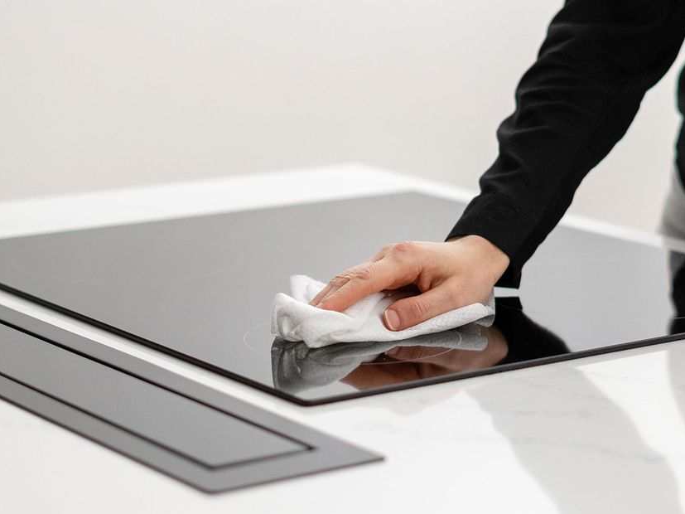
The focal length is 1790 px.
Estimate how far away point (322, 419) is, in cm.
116.7
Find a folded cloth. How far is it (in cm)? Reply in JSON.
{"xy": [355, 317], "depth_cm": 133.6}
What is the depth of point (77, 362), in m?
1.264
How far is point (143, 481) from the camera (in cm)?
107.5
